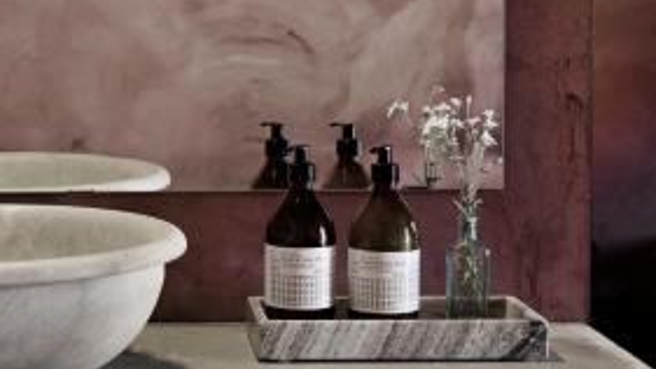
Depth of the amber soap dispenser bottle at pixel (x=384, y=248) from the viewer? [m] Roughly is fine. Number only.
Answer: 2.1
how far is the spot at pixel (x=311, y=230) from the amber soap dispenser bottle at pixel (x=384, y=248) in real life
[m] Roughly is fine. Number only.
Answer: 0.1
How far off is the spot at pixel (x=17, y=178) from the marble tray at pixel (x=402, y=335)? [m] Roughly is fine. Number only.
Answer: 0.5
